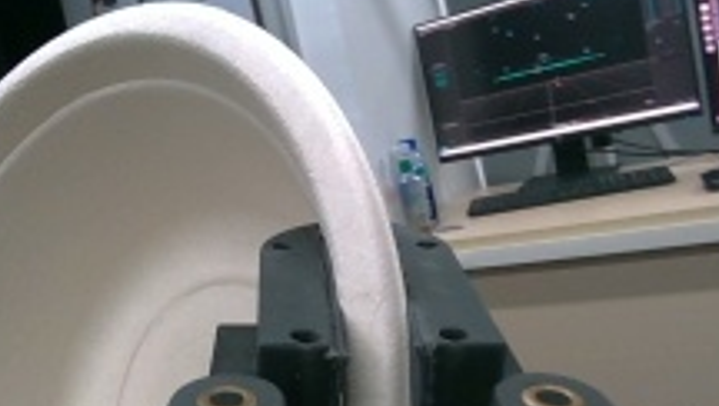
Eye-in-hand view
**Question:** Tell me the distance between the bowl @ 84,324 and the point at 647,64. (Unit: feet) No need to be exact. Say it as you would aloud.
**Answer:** five feet

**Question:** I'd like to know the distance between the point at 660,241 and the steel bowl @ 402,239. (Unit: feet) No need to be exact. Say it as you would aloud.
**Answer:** not found

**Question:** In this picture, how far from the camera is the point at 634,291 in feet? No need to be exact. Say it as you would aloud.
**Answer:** four feet

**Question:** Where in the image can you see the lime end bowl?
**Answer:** can't see any lime end bowl

